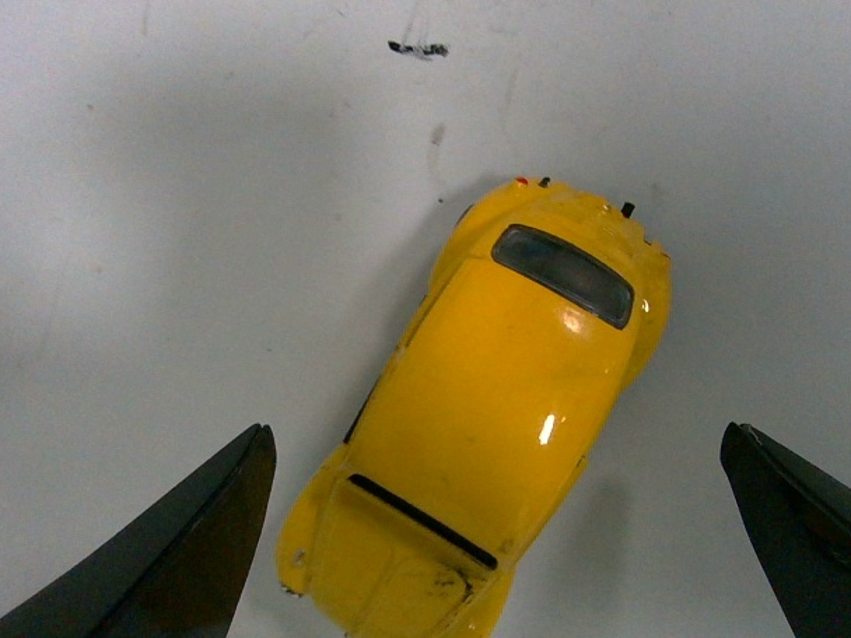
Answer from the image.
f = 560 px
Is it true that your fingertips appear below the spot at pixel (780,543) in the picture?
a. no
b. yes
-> a.
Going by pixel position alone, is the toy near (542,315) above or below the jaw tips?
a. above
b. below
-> a.
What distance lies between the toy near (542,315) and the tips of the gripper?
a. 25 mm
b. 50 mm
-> a.
